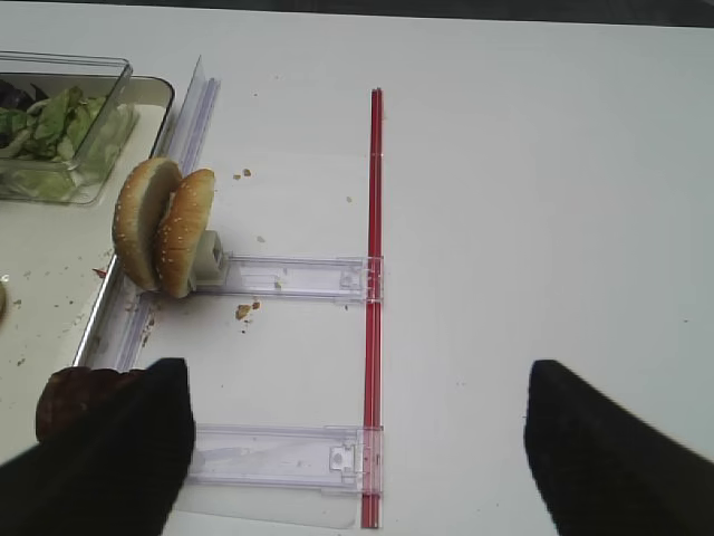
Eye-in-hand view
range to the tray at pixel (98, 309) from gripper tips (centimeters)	31
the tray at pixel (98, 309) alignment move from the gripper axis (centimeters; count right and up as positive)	[-18, -10]
